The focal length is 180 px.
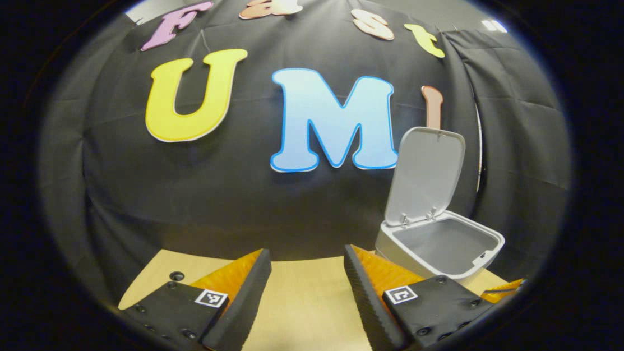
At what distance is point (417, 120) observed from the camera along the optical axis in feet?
1.735

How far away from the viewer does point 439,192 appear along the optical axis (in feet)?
1.033

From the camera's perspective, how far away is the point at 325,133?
47.3 cm

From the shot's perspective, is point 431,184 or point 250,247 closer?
point 431,184

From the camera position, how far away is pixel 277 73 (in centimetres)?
42.2

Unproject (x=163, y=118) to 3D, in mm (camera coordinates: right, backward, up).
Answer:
(-448, -375, 195)

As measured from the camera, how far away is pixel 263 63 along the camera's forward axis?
1.349 feet

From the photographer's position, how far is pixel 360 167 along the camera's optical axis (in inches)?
20.02

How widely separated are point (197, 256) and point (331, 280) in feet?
1.545

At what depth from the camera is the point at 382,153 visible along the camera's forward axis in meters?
0.511

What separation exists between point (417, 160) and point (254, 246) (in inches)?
20.51

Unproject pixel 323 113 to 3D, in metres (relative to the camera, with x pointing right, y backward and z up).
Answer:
(0.033, -0.463, 0.192)

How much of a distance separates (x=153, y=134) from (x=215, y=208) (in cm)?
33.3

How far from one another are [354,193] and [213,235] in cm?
46.1

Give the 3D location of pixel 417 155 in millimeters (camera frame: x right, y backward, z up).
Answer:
(181, -266, 38)

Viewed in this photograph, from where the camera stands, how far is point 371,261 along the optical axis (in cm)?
11.2

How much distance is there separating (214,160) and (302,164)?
245 mm

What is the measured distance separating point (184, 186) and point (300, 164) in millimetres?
353

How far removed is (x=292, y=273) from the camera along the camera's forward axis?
0.487 metres

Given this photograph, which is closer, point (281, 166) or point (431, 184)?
point (431, 184)
